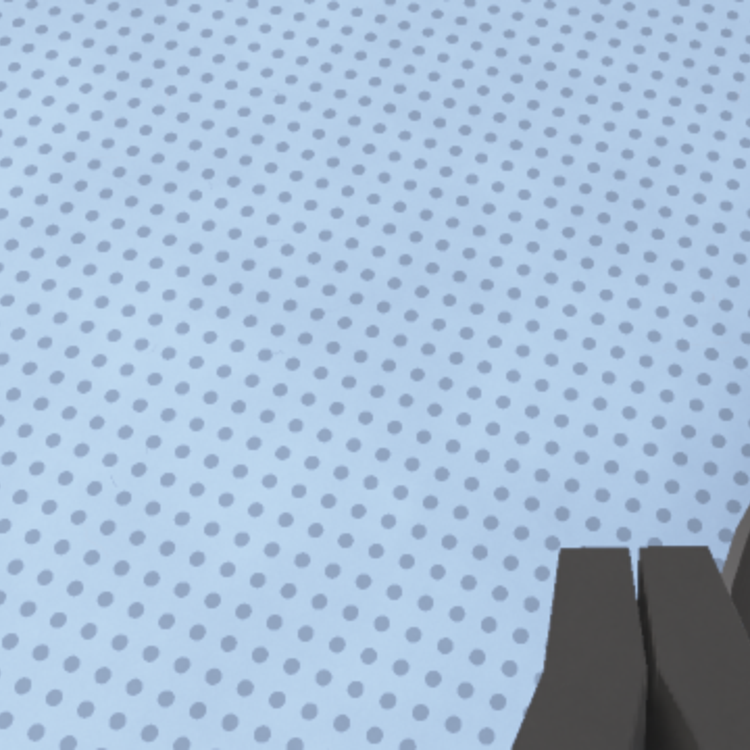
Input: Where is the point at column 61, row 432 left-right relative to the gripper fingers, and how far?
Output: 5.9 in left
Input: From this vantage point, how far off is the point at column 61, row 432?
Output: 12.5 in
